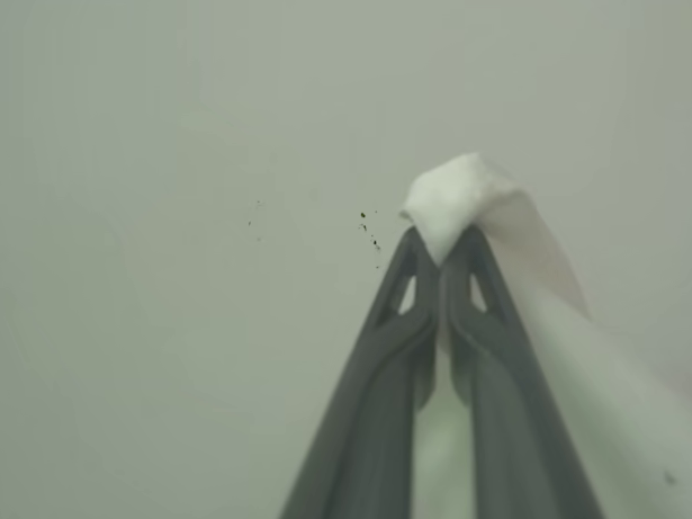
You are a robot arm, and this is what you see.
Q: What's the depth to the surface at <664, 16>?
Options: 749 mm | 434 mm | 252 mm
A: 434 mm
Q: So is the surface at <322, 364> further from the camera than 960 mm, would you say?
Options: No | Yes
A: No
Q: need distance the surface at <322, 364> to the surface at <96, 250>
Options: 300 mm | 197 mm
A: 197 mm
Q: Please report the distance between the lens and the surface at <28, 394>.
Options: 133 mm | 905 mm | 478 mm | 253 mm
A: 478 mm
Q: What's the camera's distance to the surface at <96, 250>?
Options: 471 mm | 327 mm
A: 471 mm
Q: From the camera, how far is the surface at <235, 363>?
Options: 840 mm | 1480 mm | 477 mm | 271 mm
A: 477 mm
